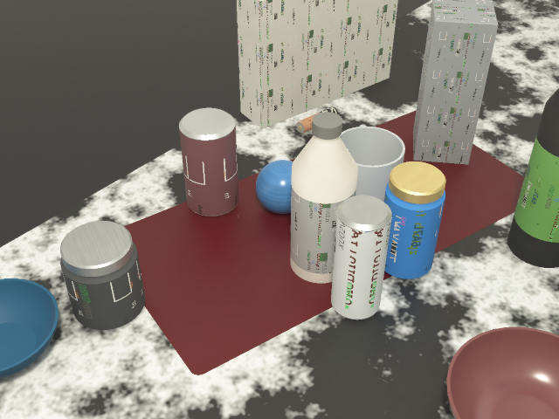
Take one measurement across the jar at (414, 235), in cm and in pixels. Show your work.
True size: about 13.2 cm
Edge pixels: (414, 161), (414, 278)
Apparent size = 278 - 161 = 117 px
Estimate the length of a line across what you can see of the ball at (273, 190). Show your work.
True size: about 6.1 cm
Edge pixels: (272, 211), (275, 160)
Apparent size = sqrt((275 - 272)^2 + (211 - 160)^2) = 51 px
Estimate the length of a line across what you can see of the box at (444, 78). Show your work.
True size: about 8.0 cm
Edge pixels: (421, 75), (485, 85)
Apparent size = sqrt((485 - 421)^2 + (85 - 75)^2) = 65 px
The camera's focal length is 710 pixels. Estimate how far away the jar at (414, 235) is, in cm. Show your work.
Depth = focal length * true size / apparent size = 710 * 13.2 / 117 = 80.1 cm
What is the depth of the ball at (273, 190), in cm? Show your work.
Depth = focal length * true size / apparent size = 710 * 6.1 / 51 = 84.9 cm
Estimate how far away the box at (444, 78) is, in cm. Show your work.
Depth = focal length * true size / apparent size = 710 * 8.0 / 65 = 87.4 cm
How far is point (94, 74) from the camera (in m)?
2.805
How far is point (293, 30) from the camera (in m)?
0.970
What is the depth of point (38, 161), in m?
2.359
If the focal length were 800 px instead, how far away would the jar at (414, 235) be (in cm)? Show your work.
Depth = focal length * true size / apparent size = 800 * 13.2 / 117 = 90.3 cm
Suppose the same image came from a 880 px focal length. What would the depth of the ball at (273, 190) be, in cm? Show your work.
Depth = focal length * true size / apparent size = 880 * 6.1 / 51 = 105.3 cm
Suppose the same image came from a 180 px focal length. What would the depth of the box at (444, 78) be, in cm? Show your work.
Depth = focal length * true size / apparent size = 180 * 8.0 / 65 = 22.2 cm
